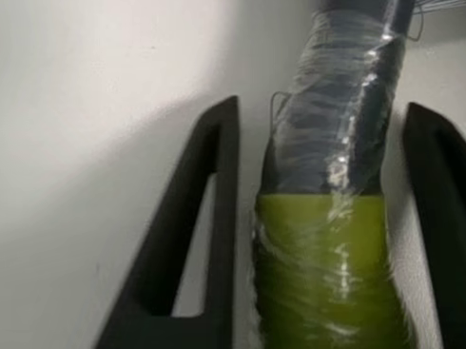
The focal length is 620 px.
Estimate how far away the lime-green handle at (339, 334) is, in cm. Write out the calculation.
Real size: about 2.3 cm
Edge pixels: (262, 337), (413, 332)
Size in the image = sqrt((413 - 262)^2 + (337 - 332)^2) = 151 px
Distance = focal length * real size / size in the image = 620 * 2.3 / 151 = 9.4 cm
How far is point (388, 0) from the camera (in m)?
0.101
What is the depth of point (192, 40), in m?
0.129
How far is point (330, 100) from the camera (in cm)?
9.8
